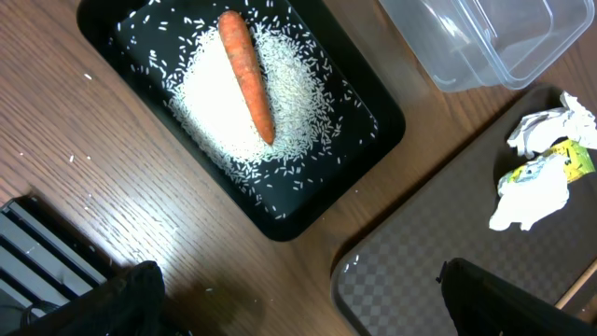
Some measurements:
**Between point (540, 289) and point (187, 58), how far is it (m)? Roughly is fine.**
Around 0.54 metres.

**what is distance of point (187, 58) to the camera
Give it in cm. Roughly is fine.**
I'd say 29 centimetres.

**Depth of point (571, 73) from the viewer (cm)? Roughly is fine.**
I'd estimate 42 centimetres.

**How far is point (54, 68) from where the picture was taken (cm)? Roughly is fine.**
Maybe 27 centimetres.

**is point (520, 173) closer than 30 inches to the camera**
Yep.

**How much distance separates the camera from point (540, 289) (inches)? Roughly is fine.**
Point (540, 289) sits about 16 inches away.

